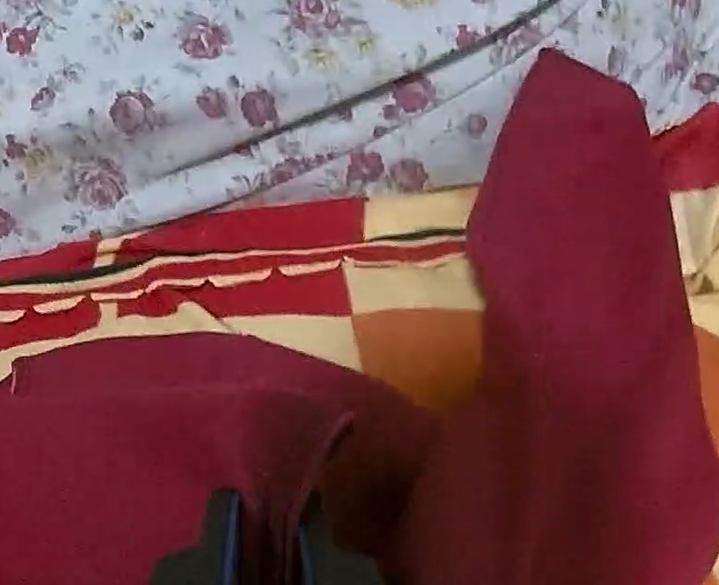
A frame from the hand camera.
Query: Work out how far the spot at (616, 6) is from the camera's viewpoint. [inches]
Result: The depth is 11.9 in.
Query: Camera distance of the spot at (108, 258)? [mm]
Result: Looks like 289 mm.
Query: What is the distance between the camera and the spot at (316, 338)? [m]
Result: Maybe 0.237 m.
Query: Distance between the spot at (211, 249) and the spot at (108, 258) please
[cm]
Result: Around 6.0 cm, point to point.
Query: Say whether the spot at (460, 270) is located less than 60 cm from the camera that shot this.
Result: yes
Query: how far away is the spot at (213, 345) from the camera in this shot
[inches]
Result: 7.4 in.
